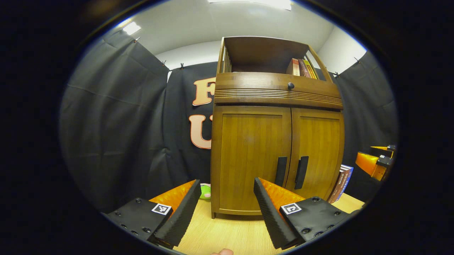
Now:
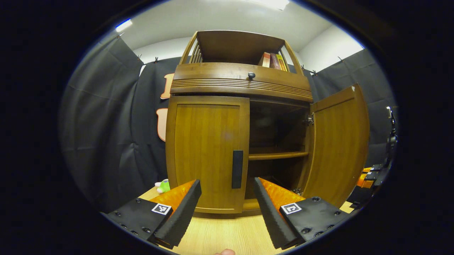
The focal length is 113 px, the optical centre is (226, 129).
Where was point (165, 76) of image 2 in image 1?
[195, 83]
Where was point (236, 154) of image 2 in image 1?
[281, 160]
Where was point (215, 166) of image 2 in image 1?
[259, 172]
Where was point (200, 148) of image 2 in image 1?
[246, 155]
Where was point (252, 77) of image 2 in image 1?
[291, 87]
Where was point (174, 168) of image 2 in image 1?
[219, 174]
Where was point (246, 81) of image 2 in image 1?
[285, 91]
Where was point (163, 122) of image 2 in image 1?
[198, 128]
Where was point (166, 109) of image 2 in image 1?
[200, 116]
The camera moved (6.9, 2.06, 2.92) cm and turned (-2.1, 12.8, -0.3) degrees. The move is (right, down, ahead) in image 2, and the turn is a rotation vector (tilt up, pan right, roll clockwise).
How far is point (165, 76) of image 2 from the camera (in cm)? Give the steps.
In image 1: (195, 83)
Lens distortion: too large to triangulate
Depth by eye ~ 88.8 cm
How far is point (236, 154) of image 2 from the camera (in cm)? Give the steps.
In image 1: (281, 160)
Lens distortion: too large to triangulate
Depth by eye ~ 34.0 cm
